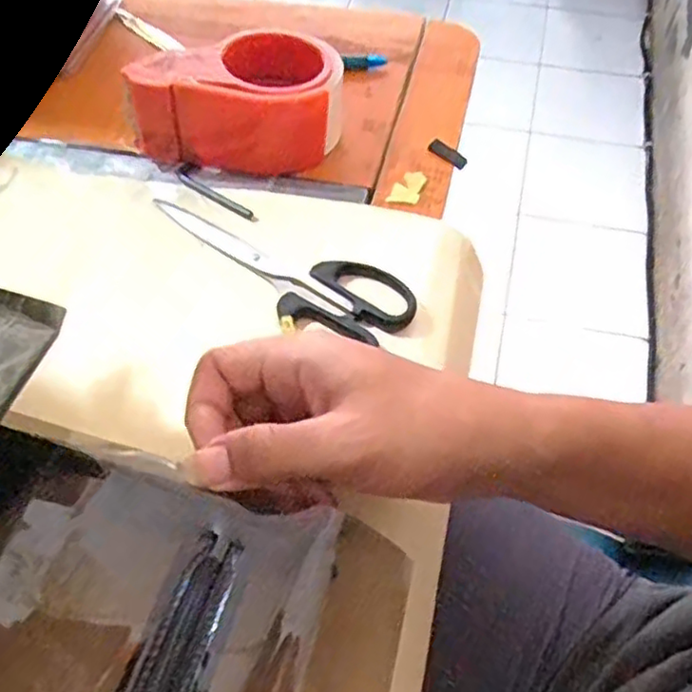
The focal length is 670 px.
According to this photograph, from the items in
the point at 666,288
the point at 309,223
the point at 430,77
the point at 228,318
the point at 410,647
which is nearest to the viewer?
the point at 410,647

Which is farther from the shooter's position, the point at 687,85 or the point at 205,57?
the point at 687,85

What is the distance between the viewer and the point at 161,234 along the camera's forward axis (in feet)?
1.446

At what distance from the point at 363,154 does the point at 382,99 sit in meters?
0.063

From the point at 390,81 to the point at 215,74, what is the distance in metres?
0.158

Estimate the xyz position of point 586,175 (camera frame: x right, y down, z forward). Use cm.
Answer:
(59.9, -42.4, 167.3)

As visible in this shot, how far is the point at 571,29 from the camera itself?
6.859 ft

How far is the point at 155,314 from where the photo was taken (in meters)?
0.399

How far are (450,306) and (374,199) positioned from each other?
0.109 meters

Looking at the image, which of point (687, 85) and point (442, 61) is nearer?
point (442, 61)

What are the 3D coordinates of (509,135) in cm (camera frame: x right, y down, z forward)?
(43.5, -55.8, 178.5)

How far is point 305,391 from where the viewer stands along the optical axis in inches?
11.15

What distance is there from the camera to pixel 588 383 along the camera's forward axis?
1.416 meters

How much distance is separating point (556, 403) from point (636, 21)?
7.678ft

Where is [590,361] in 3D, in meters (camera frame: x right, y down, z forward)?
(0.528, 0.034, 1.451)

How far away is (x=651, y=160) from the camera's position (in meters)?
1.746

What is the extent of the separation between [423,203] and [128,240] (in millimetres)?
198

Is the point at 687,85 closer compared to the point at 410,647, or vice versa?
the point at 410,647

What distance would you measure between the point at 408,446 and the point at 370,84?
14.18 inches

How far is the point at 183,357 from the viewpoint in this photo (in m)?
0.379

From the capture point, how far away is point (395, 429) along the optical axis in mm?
267

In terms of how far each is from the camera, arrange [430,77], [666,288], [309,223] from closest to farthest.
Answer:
1. [309,223]
2. [430,77]
3. [666,288]

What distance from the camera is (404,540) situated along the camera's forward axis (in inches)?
14.65
